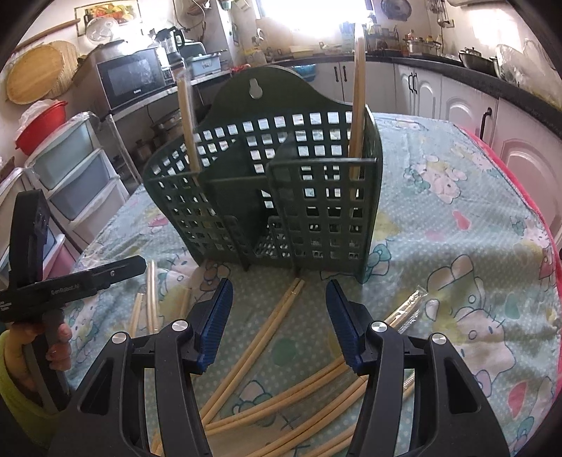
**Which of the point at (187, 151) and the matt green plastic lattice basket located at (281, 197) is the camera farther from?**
The point at (187, 151) is the farther one.

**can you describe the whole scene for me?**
it's a kitchen with a table in the foreground, where a dark green plastic rack sits among a bunch of scattered wooden sticks. black gripper fingers reach in from the bottom, and a hand on the left holds another black gripper. white cupboards, a dark countertop and stacked plastic drawers are in the background.

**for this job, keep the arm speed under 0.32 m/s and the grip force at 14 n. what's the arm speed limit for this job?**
the arm speed should stay under 0.32 m/s.

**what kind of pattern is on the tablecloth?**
a floral print with leaves

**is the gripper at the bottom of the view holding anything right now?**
no, its black fingers are open and don't seem to be holding anything.

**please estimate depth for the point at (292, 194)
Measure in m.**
Maybe 0.131 m.

